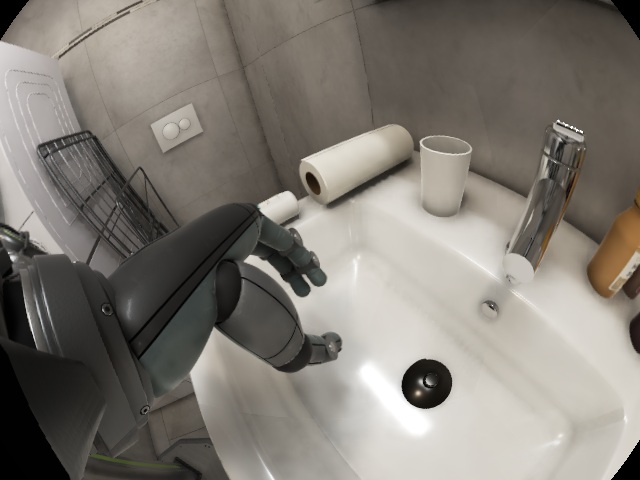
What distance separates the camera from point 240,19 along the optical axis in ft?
2.13

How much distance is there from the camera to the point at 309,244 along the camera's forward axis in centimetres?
33.1

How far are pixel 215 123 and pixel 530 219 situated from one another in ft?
4.34

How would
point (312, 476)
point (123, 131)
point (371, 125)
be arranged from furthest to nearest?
point (123, 131), point (371, 125), point (312, 476)

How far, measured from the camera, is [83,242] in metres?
0.44

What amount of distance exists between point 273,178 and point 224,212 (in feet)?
4.52

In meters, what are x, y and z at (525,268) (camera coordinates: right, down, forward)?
(0.124, 0.017, 0.097)

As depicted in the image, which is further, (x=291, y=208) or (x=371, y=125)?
(x=371, y=125)

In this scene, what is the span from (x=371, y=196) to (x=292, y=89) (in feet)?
2.06

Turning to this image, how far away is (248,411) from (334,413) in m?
0.11

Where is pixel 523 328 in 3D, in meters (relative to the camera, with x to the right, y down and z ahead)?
(0.213, 0.093, 0.157)

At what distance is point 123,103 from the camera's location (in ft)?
2.24

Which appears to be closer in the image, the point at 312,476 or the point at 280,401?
the point at 312,476

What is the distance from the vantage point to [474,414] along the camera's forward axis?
0.521ft

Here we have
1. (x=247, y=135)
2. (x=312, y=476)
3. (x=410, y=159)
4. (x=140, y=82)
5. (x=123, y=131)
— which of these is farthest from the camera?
(x=247, y=135)

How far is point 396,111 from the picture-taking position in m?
0.41

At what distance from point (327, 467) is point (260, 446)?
0.290ft

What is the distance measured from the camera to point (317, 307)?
12.56 inches

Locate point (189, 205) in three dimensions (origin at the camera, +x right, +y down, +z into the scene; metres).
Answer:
(-0.771, -0.204, 1.182)

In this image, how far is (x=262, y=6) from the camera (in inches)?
19.26

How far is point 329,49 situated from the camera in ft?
1.43

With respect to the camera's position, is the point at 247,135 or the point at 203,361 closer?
the point at 203,361

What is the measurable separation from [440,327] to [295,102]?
0.82 metres
